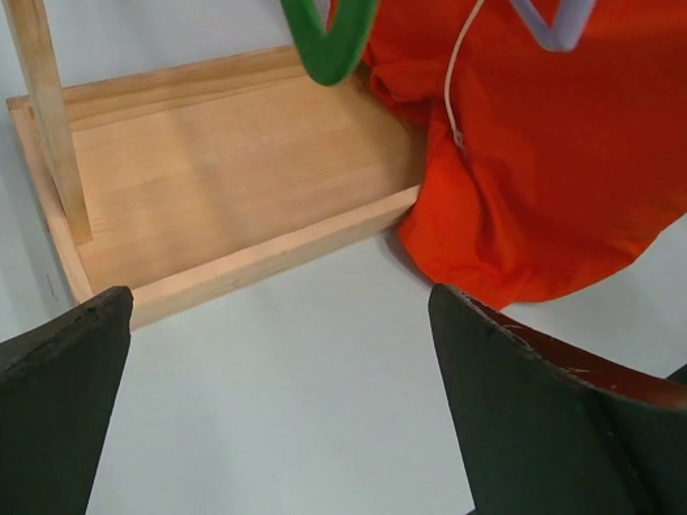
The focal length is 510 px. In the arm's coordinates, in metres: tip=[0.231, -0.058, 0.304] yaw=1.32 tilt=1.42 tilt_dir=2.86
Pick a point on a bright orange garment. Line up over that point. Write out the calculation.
Bright orange garment: at (578, 167)
Where the gripper would land: (210, 448)
Error right in the image ≈ 0.312 m
Error up in the image ≈ 0.229 m
Image right, in the arm's axes = (cos(yaw), sin(yaw)) = (cos(1.32), sin(1.32)) = (0.248, 0.969)
Image up, in the arm's axes = (-sin(yaw), cos(yaw)) = (-0.969, 0.248)
Move = error right * image right + error up * image up = 0.312 * (0.248, 0.969) + 0.229 * (-0.969, 0.248) = (-0.145, 0.359) m
Goal = tip + move = (0.231, -0.058) + (-0.145, 0.359) = (0.086, 0.301) m
Distance to move = sqrt((-0.145)^2 + 0.359^2) = 0.387 m
Lined up before the move (within 0.02 m)? 0.387 >= 0.02, so no
